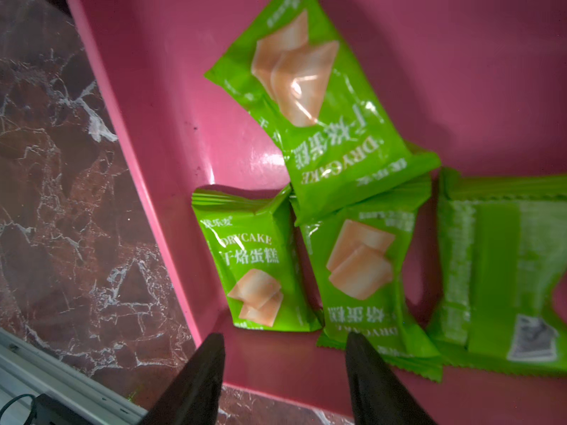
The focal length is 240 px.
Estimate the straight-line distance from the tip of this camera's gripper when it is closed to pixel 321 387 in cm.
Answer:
3.0

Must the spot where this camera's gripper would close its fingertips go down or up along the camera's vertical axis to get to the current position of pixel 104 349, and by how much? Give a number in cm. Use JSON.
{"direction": "down", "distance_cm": 8.3}

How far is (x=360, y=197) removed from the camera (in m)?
0.083

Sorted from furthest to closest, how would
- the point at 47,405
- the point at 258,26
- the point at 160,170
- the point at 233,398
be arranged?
the point at 47,405, the point at 233,398, the point at 160,170, the point at 258,26

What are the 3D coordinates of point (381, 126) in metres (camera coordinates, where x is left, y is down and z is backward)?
(-0.029, -0.024, -0.070)

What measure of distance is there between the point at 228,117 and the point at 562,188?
0.392 feet

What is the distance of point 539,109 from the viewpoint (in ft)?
0.243

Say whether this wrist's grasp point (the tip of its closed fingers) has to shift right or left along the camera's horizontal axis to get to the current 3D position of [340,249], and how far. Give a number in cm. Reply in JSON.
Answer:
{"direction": "right", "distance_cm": 2.3}

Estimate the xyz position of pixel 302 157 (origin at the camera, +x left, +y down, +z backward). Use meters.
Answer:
(-0.006, -0.018, -0.083)

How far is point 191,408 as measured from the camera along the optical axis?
66 millimetres

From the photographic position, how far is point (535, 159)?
7.8 cm

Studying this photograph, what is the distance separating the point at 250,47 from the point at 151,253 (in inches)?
7.71

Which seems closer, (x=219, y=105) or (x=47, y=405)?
(x=219, y=105)

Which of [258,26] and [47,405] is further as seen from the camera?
[47,405]

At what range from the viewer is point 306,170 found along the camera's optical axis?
84 mm

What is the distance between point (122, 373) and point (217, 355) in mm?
234

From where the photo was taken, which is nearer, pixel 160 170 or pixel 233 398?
pixel 160 170

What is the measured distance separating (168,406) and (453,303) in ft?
0.320

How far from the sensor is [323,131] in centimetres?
7.5

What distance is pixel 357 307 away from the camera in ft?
0.337

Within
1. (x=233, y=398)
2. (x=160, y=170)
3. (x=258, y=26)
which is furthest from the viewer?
(x=233, y=398)

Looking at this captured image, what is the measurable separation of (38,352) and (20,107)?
0.894 ft

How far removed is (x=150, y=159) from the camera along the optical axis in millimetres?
101

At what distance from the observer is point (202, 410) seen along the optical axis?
78 millimetres

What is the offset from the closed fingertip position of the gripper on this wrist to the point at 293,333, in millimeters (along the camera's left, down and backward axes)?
(-5, 12, -35)

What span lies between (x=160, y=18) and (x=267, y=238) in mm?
97

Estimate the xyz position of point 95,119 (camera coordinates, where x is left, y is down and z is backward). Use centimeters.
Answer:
(17.8, -8.3, -22.5)
